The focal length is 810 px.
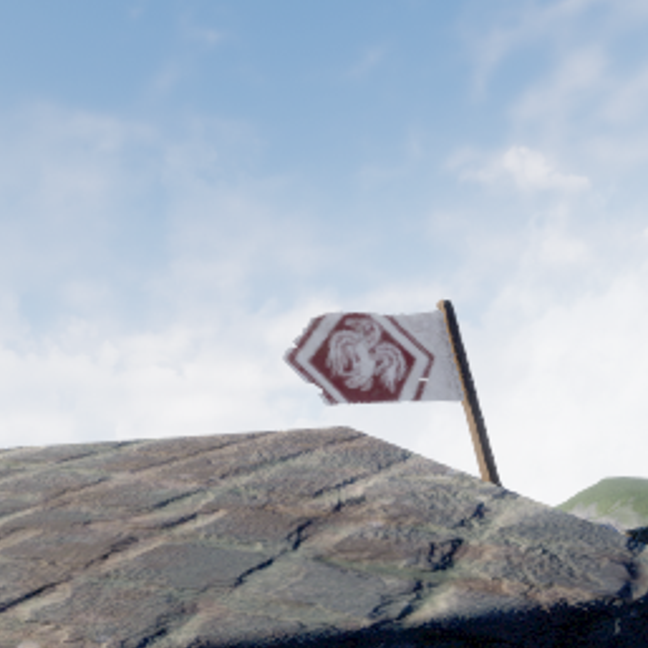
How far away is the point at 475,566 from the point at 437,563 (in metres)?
0.06

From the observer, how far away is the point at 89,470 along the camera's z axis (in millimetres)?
1905

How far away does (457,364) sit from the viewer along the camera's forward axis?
13413 mm

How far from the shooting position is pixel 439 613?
3.90 ft

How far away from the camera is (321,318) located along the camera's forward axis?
500 inches

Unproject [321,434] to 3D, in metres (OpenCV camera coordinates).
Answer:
(-0.04, 0.32, 2.40)

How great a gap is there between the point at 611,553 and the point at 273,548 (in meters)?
0.54

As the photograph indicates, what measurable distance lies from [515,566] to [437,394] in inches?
465

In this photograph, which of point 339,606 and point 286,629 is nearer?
point 286,629

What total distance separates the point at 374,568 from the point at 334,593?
13cm

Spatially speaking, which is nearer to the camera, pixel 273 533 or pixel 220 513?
pixel 273 533

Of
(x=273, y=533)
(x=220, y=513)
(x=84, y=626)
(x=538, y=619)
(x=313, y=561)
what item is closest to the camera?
(x=84, y=626)

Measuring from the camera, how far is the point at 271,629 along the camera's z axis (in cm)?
110

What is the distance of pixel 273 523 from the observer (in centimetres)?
155

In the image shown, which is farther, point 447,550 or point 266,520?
point 266,520

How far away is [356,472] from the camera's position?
1957 mm

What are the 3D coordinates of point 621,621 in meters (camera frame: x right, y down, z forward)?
(0.38, 0.40, 1.25)

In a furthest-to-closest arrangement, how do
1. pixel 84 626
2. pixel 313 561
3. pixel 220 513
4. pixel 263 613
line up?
pixel 220 513
pixel 313 561
pixel 263 613
pixel 84 626

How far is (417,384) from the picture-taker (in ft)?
42.7

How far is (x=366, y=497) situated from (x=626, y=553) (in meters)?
0.48

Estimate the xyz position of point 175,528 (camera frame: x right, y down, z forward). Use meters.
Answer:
(-0.29, 0.38, 1.49)

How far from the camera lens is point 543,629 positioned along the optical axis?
1.20 meters

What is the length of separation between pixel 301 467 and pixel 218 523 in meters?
0.48
